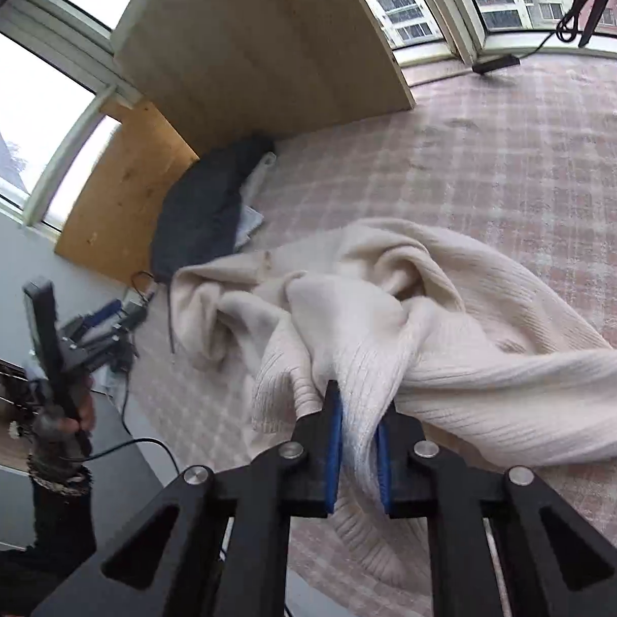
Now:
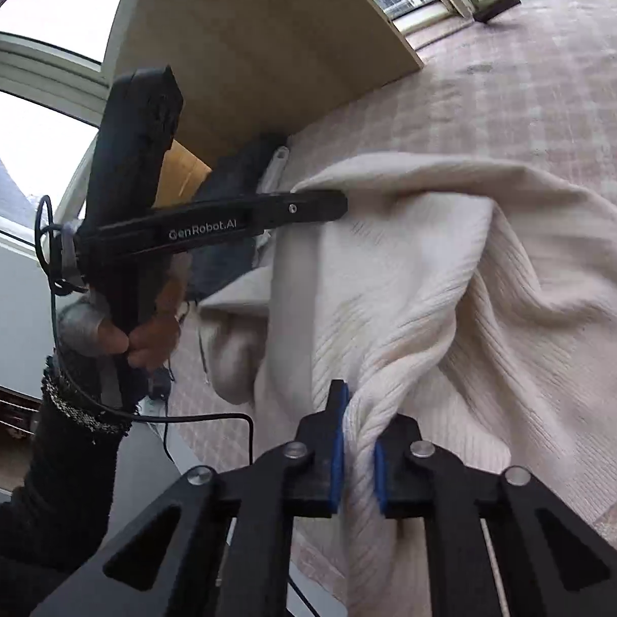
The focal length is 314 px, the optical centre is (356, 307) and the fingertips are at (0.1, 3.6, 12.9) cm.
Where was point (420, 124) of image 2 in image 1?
[399, 166]
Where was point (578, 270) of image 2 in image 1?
[501, 322]
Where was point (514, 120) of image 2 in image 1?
[480, 183]
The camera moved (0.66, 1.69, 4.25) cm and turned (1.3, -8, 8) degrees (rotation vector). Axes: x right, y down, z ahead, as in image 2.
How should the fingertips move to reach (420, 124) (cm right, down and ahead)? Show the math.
In image 1: (399, 166)
Lens distortion: too large to triangulate
Depth ~ 21.0 cm
Right of the camera ~ 5.0 cm
Down from the camera ~ -14.3 cm
From the fingertips = (right, down, depth) - fingertips = (5.0, -14.3, 21.0) - (0.1, 3.6, 12.9) = (4.9, -17.9, 8.1) cm
If I closed now, would that point be between the fingertips? no
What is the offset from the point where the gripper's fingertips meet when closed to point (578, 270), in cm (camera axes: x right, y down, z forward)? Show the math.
In image 1: (501, 322)
Lens distortion: too large to triangulate
Depth ~ 11.7 cm
Right of the camera ~ 10.2 cm
Down from the camera ~ -1.7 cm
From the fingertips = (right, down, depth) - fingertips = (10.2, -1.7, 11.7) - (0.1, 3.6, 12.9) = (10.1, -5.3, -1.2) cm
If I closed now, would that point be between the fingertips? no
